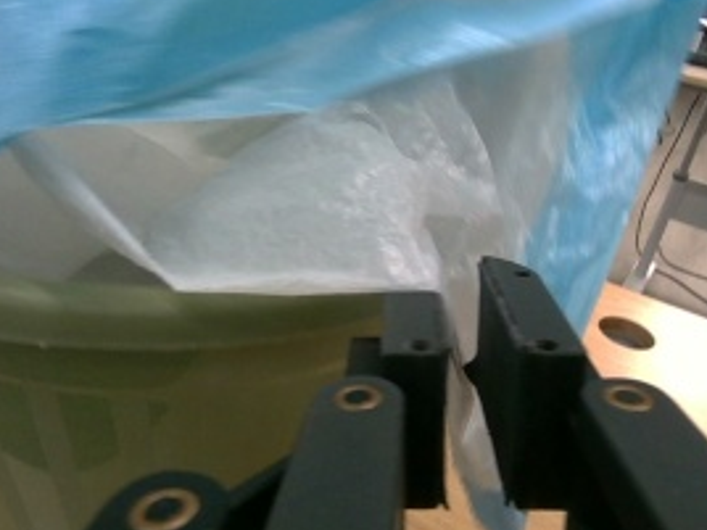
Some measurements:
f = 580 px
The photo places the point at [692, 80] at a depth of 1.28 m.
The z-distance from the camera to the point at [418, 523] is 0.30 m.
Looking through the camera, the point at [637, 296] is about 0.54 m away.
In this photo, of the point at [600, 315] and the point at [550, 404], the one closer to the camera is the point at [550, 404].
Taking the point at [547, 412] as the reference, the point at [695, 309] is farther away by 1.68 m.
